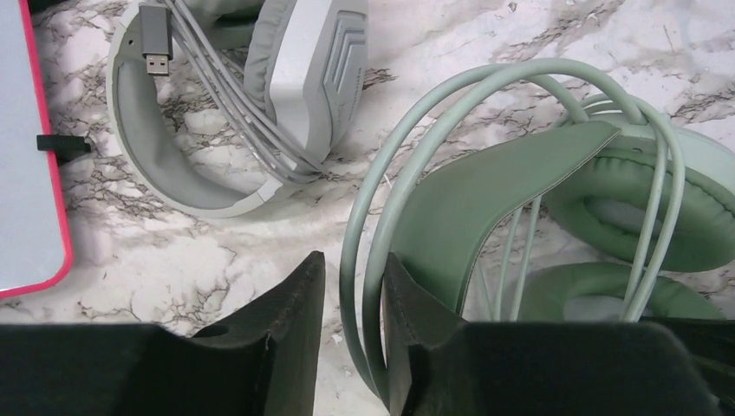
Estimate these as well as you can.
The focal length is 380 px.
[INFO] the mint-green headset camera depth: 8 inches.
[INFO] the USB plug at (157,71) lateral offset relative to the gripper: 5 inches left.
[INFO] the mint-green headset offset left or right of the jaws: 5 inches right.
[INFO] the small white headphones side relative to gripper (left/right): Left.
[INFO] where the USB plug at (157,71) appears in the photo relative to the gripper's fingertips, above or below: Above.
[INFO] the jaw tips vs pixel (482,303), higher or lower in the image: Higher.
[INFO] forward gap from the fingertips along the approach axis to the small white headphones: 4 inches.
